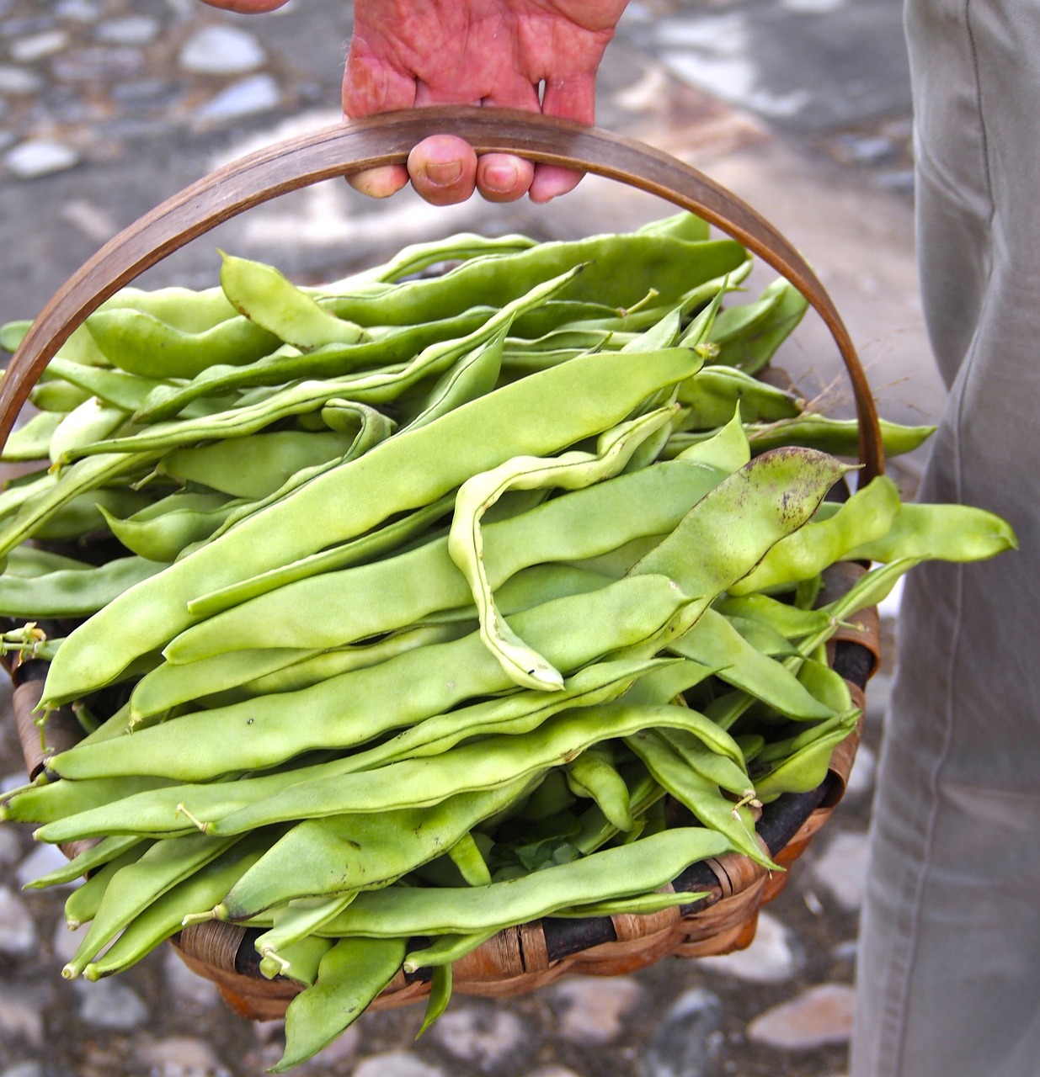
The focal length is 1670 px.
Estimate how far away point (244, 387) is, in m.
0.52
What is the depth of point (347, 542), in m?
0.48
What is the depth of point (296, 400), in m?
0.50
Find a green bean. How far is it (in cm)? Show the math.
Position in the image: (366, 502)
Edge pixels: (49, 674), (685, 351)
Size in pixels = √((685 − 49)² + (674 − 351)²) = 713 px
Actual size ≈ 20.0 cm
Depth = focal length × actual size ÷ size in pixels = 1670 × 20.0 ÷ 713 = 46.8 cm
